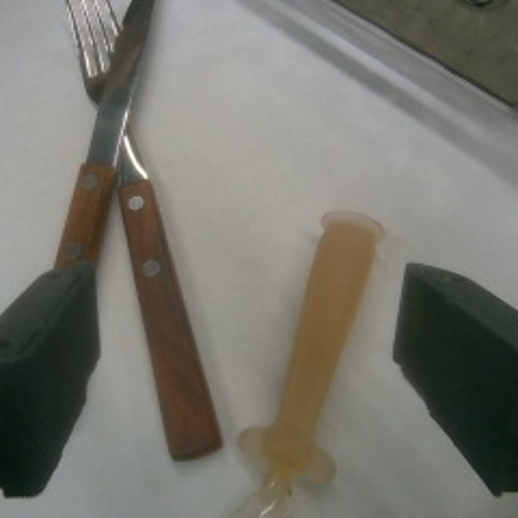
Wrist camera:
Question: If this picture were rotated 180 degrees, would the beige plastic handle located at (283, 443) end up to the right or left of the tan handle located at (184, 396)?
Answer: left

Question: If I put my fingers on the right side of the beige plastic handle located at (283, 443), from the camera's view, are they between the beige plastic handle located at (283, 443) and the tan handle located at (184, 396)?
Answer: no

